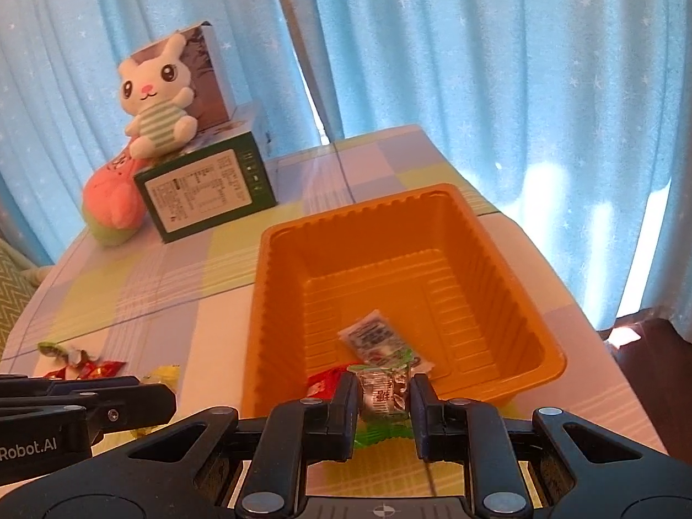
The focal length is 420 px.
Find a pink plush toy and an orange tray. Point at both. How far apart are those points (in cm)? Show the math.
Pink plush toy: pixel (113, 210), depth ≈ 59.1 cm
Orange tray: pixel (416, 258), depth ≈ 45.8 cm
Difference across the image ≈ 50.5 cm
Depth difference = 59.1 - 45.8 = 13.3 cm
Total distance = √(difference across the image² + depth difference²) = √(50.5² + 13.3²) = 52.2 cm
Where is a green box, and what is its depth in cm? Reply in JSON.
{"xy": [217, 181], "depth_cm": 57.8}
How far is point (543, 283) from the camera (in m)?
0.394
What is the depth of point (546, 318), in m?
0.360
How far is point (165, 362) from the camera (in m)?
0.408
